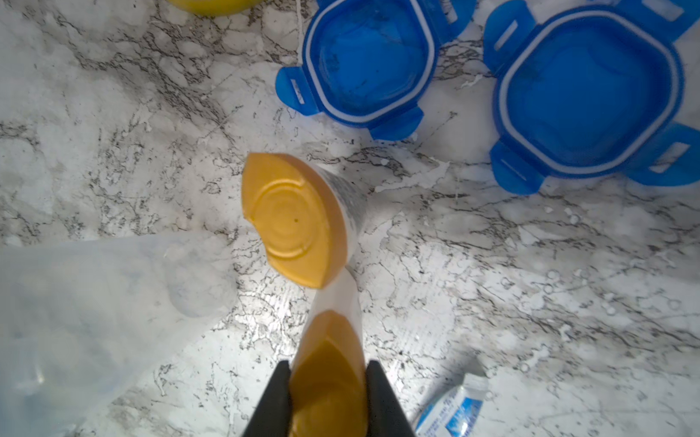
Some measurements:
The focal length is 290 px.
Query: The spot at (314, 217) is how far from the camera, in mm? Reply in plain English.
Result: Roughly 79 millimeters.
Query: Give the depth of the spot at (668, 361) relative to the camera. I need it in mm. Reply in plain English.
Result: Somewhere near 175 millimeters.
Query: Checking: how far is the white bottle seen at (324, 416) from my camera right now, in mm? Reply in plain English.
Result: I'd say 74 millimeters.
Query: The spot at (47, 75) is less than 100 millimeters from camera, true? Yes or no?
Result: No
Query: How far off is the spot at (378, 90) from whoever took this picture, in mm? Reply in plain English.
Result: 191 millimeters, roughly.
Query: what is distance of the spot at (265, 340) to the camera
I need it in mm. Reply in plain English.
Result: It's 211 millimeters away.
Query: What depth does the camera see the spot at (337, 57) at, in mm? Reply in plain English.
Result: Maybe 193 millimeters.
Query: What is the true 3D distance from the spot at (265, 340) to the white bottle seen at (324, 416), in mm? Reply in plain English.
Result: It comes to 153 millimeters.
